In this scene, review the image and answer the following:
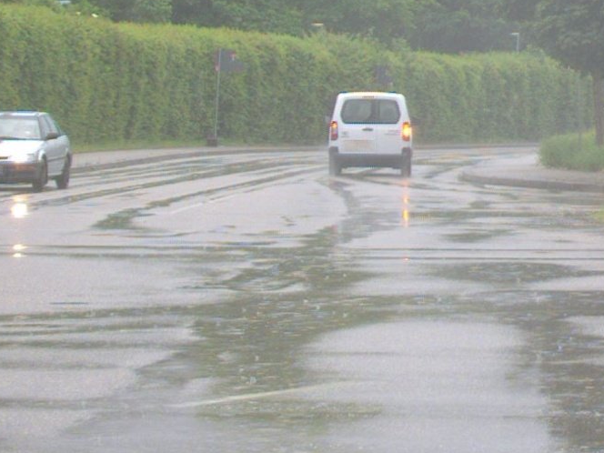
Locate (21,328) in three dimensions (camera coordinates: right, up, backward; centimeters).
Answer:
(-175, -63, -1966)

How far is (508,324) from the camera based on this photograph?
64.0 ft

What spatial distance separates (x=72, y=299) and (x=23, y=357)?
498cm

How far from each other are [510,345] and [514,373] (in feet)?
6.04

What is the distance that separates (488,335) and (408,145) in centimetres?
4746

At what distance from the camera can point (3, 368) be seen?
1676 cm

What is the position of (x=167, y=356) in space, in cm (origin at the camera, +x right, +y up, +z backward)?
(-75, -72, -1765)

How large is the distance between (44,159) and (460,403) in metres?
39.2

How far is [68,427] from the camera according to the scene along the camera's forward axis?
13.9 m

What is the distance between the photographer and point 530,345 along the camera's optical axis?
18537 millimetres

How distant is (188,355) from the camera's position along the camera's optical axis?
17.7 meters

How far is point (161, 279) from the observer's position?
24.6 metres

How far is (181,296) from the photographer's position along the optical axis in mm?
22256

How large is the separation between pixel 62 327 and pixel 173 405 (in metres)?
5.41

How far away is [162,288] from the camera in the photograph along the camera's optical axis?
76.4 ft

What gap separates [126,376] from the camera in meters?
16.4

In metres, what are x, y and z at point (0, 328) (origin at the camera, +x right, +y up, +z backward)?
(-1.86, -0.63, -19.49)
